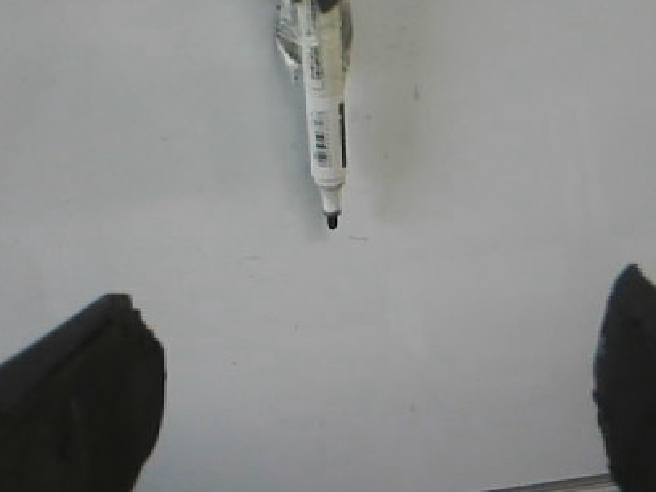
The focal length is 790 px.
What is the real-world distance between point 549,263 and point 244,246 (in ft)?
0.452

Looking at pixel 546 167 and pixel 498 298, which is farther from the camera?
pixel 498 298

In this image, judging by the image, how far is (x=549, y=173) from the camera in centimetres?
33.6

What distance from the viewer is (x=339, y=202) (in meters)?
0.318

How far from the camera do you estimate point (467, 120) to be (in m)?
0.322

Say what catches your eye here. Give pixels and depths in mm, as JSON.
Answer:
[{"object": "marker", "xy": [316, 48], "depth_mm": 277}]

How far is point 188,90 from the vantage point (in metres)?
0.309

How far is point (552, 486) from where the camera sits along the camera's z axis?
1.358ft

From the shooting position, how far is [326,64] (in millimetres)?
280

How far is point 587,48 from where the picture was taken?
0.310m

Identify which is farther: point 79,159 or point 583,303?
point 583,303

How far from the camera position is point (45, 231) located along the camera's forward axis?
1.090 ft

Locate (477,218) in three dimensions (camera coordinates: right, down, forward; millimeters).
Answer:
(66, -12, 344)

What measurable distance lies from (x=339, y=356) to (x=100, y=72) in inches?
6.49

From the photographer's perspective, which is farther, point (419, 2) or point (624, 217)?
point (624, 217)

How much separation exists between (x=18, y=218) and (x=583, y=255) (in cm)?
24.2

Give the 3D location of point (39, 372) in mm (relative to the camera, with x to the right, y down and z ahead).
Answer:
(-31, 14, 91)

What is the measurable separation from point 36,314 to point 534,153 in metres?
0.223
